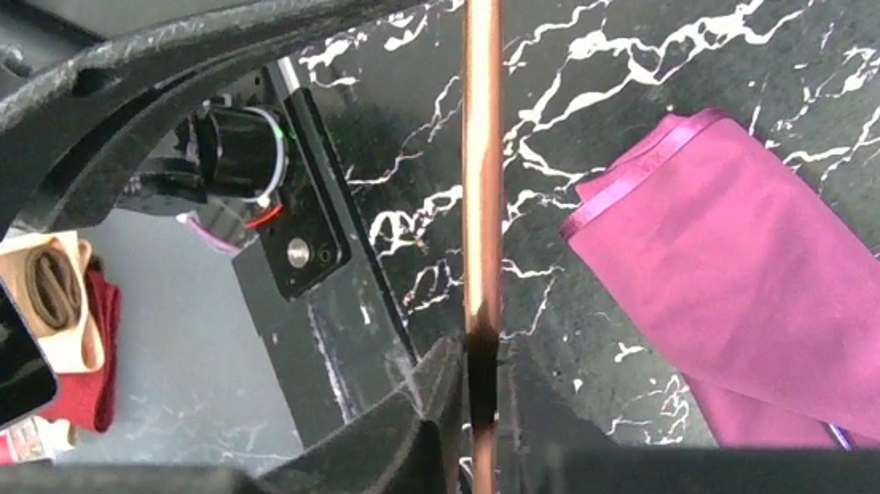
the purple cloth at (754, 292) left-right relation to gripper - Right.
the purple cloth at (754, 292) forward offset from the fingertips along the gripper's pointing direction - 10 centimetres.
